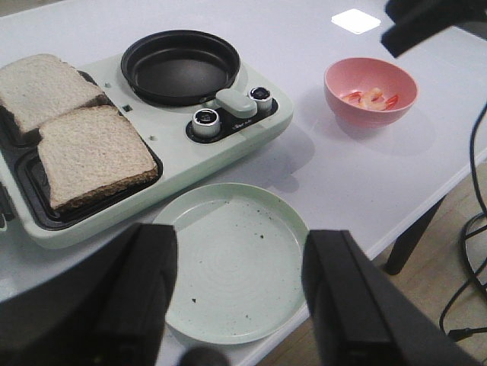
Q: With fingers that open to 30 centimetres, is the pink bowl near (359, 74) too wide for the gripper to close around it? Answer in JSON.
A: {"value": false}
Q: which direction does the pink bowl near (359, 74) need to be dragged to reach the round black pan near (171, 68), right or left? Answer in JSON.
A: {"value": "left"}
